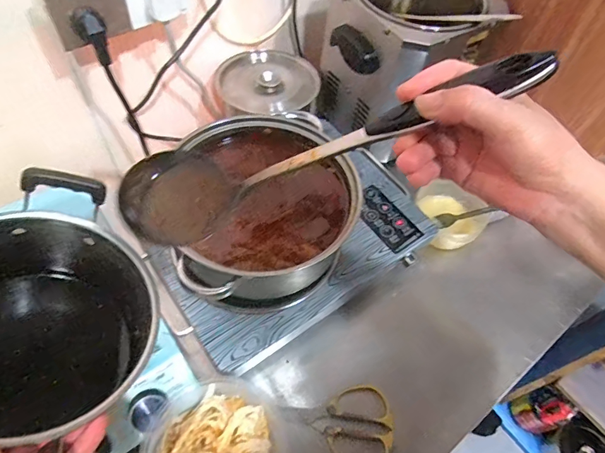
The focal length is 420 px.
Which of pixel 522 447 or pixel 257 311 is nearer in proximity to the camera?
pixel 257 311

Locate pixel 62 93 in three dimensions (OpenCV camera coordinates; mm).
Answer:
(-335, -186, 590)

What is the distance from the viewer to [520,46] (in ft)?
2.51

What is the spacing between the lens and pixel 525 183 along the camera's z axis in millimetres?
265

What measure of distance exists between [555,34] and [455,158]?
561 millimetres

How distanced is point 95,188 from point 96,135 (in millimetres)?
338

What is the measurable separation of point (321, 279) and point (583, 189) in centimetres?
34.5

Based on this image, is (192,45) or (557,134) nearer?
(557,134)

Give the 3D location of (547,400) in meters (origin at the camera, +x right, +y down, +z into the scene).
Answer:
(0.638, 0.455, 1.100)

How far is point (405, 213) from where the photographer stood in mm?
620

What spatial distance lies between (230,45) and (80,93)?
27.5 centimetres

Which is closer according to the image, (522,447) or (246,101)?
(246,101)

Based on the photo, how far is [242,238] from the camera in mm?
477

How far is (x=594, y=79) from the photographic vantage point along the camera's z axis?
29.06 inches

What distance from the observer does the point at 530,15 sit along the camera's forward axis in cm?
69.6

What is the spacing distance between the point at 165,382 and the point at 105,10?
431 millimetres

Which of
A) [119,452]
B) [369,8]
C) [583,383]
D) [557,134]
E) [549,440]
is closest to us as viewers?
[557,134]

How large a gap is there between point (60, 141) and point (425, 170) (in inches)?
22.29

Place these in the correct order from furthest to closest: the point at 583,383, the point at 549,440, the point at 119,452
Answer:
1. the point at 549,440
2. the point at 583,383
3. the point at 119,452

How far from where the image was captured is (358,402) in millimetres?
526

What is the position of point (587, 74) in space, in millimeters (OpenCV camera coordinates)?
(495, -265, 736)

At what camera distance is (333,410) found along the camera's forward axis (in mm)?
517

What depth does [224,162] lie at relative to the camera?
21.30 inches
